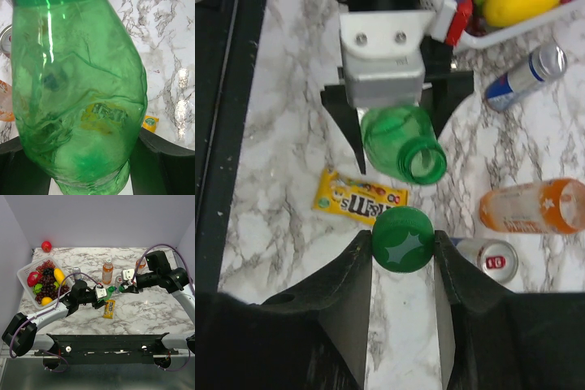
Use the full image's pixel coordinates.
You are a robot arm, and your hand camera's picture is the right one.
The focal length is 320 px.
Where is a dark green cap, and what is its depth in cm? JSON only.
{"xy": [403, 239], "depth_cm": 13.6}
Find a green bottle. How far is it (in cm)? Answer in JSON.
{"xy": [403, 145], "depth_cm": 20.2}
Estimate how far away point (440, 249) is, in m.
0.116
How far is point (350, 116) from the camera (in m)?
0.245
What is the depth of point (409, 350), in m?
0.455
